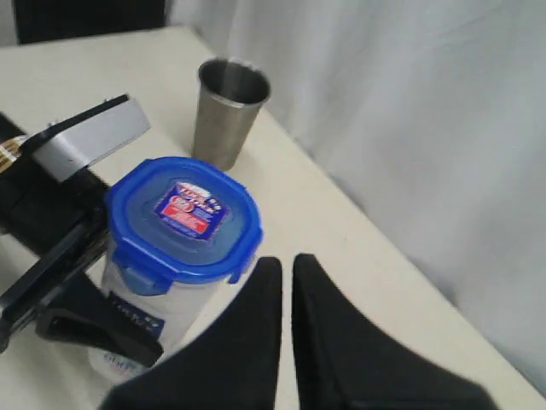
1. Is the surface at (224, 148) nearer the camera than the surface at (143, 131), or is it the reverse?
The surface at (143, 131)
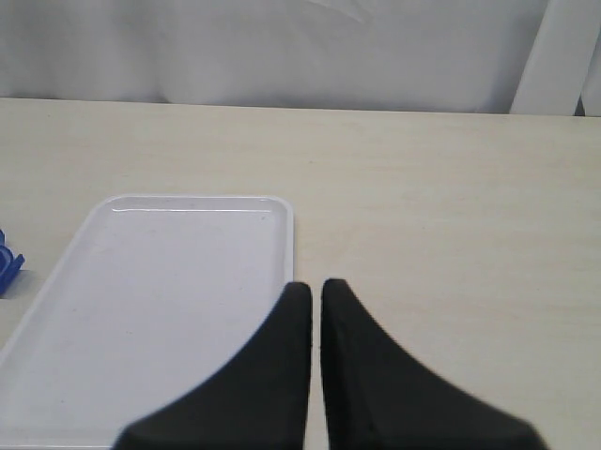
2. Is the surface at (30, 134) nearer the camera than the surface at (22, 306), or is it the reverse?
The surface at (22, 306)
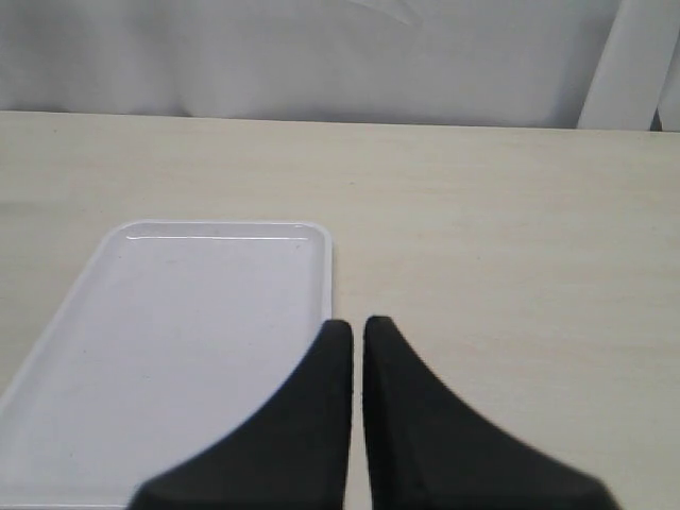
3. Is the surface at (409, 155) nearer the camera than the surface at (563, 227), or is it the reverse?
The surface at (563, 227)
